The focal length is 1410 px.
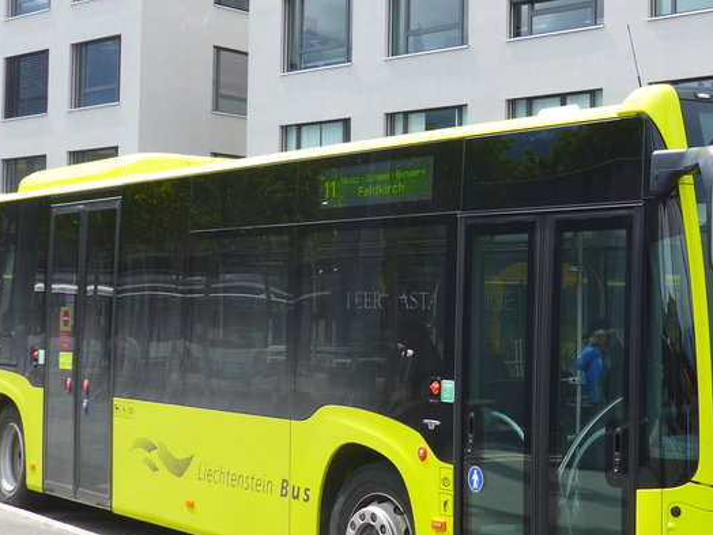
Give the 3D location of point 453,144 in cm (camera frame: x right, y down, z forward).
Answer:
(53, -67, 773)

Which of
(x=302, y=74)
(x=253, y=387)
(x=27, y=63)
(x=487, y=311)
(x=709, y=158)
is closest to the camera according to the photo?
(x=709, y=158)

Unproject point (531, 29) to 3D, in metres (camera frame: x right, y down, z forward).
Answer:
(3.82, -5.22, 30.55)

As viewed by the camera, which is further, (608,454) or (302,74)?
(302,74)

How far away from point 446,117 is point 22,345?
67.8 ft

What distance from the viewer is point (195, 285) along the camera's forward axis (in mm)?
10126

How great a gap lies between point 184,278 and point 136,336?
895 millimetres

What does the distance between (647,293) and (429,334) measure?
1.64 metres

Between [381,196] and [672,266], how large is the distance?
7.84ft

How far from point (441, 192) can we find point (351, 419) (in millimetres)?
1472

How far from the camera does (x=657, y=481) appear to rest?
6.20 meters

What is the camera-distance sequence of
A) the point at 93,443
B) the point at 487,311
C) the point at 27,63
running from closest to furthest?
the point at 487,311, the point at 93,443, the point at 27,63

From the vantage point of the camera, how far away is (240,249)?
9.61 m

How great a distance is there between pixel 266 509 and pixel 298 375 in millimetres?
955

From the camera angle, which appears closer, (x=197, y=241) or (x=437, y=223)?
(x=437, y=223)

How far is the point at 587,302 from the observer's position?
6.70 meters

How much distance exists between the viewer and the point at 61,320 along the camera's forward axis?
12.1 m

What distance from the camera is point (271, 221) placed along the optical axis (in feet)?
30.5

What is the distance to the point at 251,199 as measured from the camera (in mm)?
9559

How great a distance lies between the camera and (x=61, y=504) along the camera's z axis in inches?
534

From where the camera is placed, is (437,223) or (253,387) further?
(253,387)

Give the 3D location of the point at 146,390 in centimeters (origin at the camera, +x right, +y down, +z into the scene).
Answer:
(-153, 90, 1071)

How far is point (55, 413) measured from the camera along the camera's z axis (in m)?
12.2
